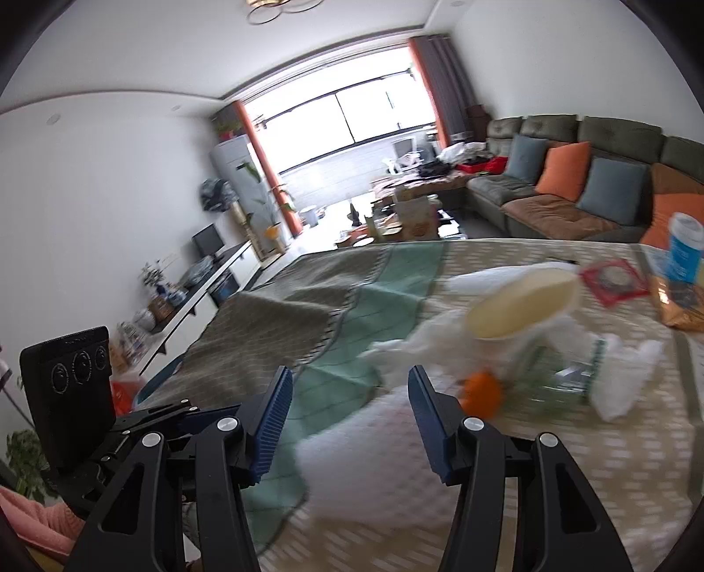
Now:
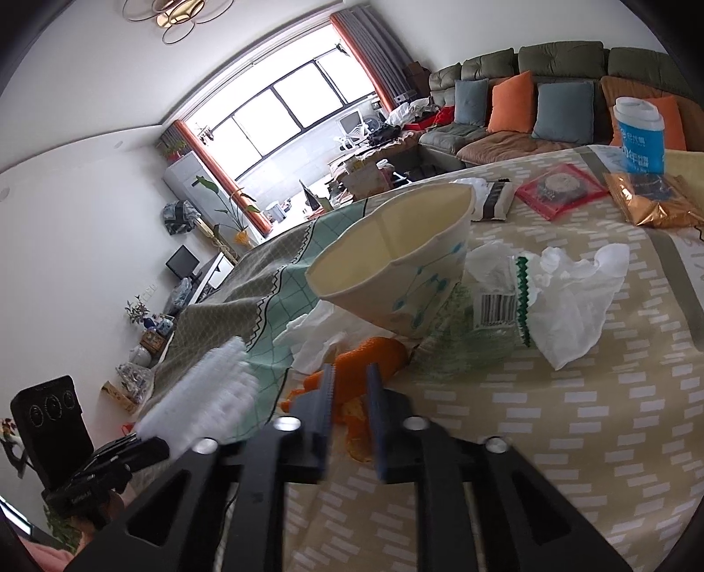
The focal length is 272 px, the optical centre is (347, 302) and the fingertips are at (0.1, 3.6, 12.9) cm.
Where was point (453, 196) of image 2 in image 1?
[559, 280]
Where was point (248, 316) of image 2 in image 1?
[316, 322]
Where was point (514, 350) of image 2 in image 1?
[574, 404]
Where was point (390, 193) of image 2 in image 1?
[468, 244]
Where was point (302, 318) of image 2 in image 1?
[397, 343]
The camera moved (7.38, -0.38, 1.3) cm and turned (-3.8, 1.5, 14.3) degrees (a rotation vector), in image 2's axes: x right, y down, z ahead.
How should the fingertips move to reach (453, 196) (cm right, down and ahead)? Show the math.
Same point in image 1: (559, 280)
Lens distortion: too large to triangulate
Estimated depth ≈ 11.5 cm
Right of the camera ≈ 5.0 cm
Down from the camera ≈ -5.1 cm
From the fingertips = (right, down, depth) - fingertips = (5.0, -5.1, 11.5) - (0.1, 3.6, 12.9) = (4.9, -8.7, -1.4) cm
Would closing now pinch that exact spot? no
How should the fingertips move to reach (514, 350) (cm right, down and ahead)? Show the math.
Same point in image 1: (574, 404)
Lens distortion: too large to triangulate
Estimated depth ≈ 11.5 cm
Right of the camera ≈ 8.3 cm
Down from the camera ≈ 2.4 cm
From the fingertips = (right, down, depth) - fingertips = (8.3, 2.4, 11.5) - (0.1, 3.6, 12.9) = (8.2, -1.2, -1.4) cm
Would closing now pinch that exact spot? no
